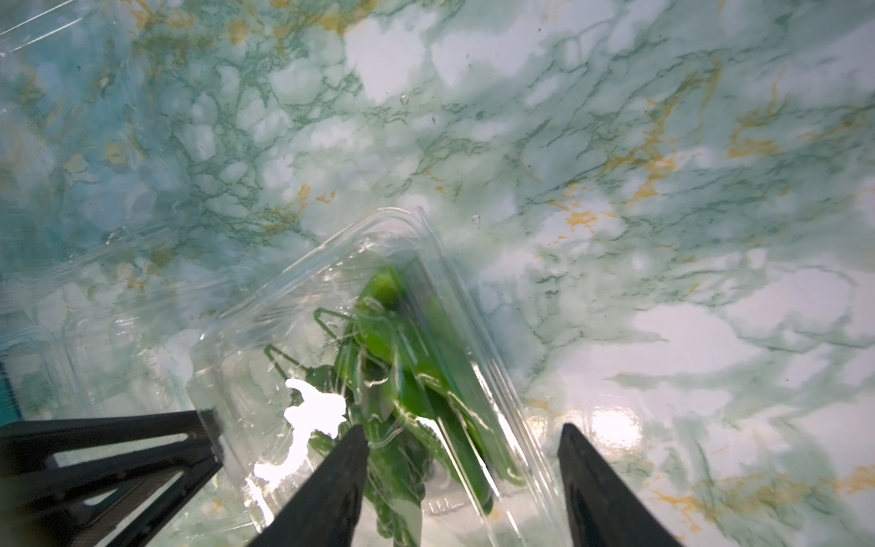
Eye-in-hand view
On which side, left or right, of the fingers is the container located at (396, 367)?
Going by the photo, left.
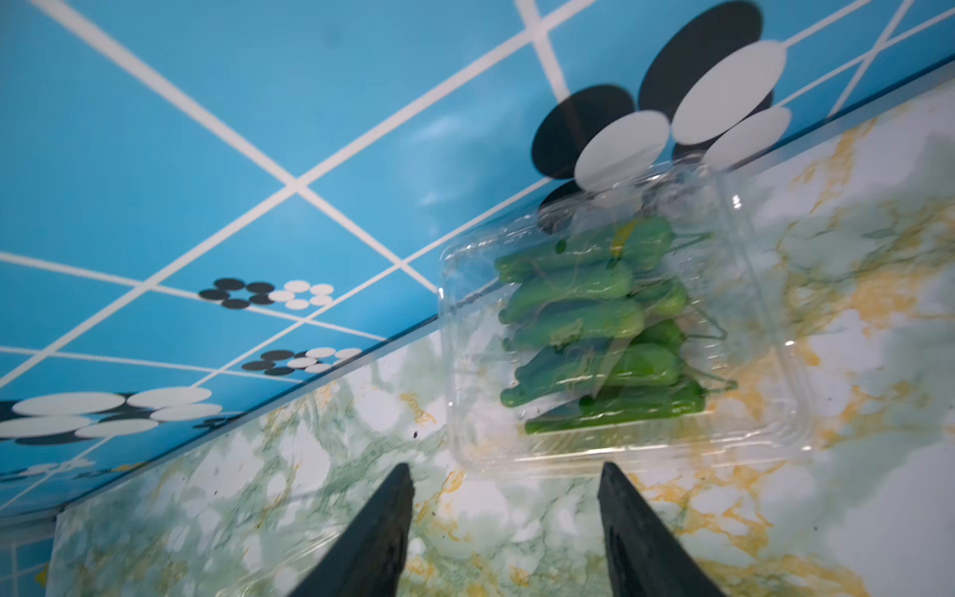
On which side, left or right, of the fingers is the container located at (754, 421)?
Going by the photo, right.
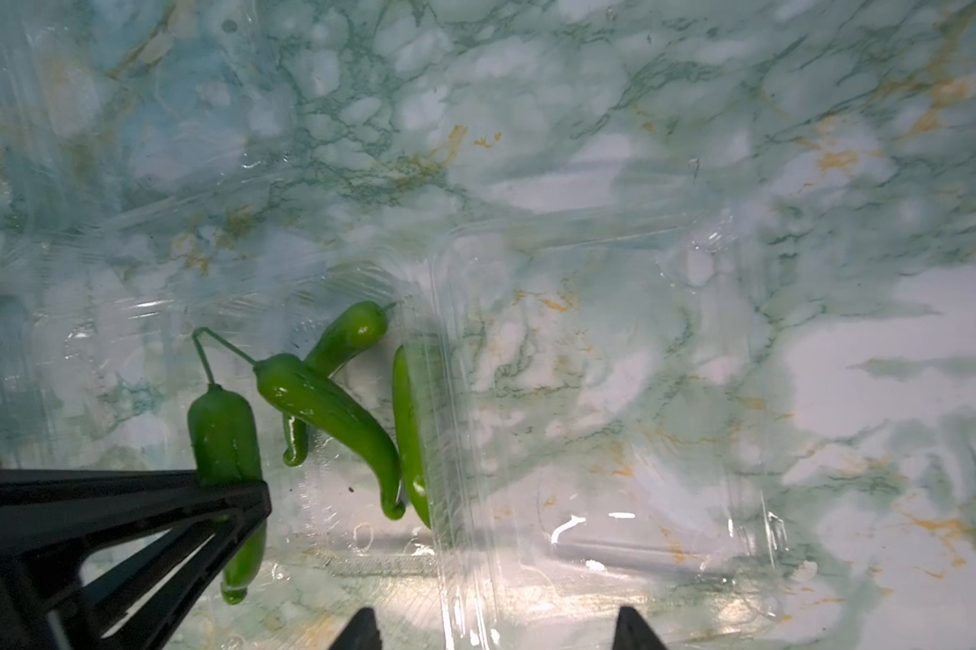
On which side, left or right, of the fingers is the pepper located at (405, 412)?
Going by the photo, left.
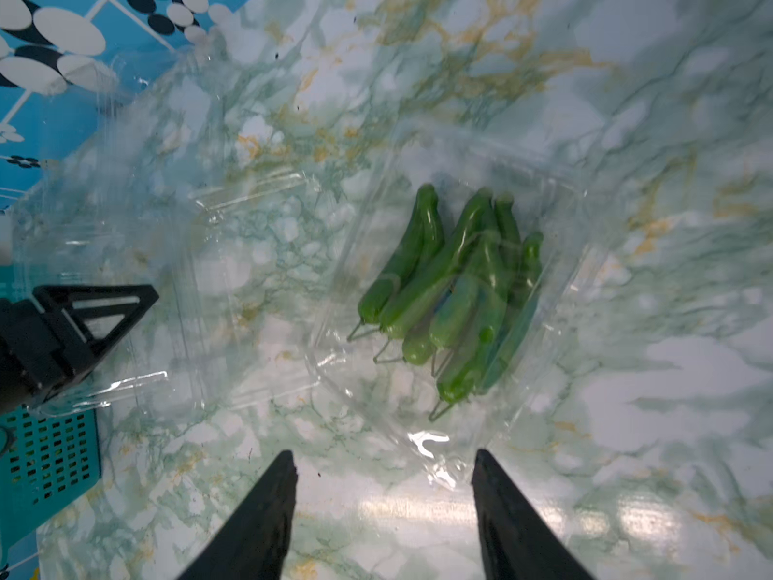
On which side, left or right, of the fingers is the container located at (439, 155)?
Going by the photo, right.
